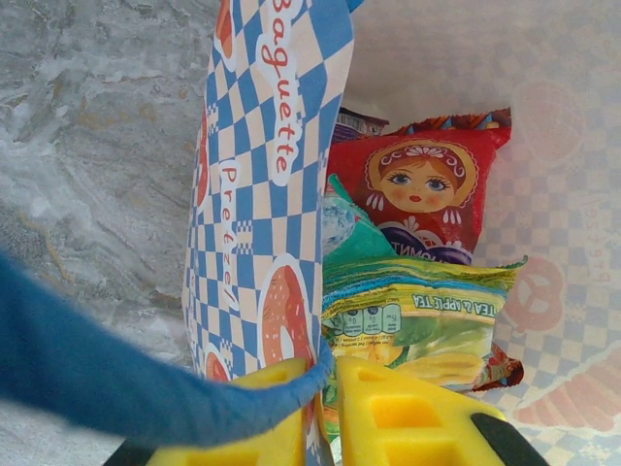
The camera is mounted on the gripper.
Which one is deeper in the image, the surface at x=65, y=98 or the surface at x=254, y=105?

The surface at x=65, y=98.

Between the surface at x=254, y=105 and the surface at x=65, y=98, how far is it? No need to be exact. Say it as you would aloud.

Ten inches.

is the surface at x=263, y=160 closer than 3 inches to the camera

No.

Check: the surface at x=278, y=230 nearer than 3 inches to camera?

No.

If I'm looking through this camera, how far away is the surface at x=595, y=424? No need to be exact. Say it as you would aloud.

Eight inches.

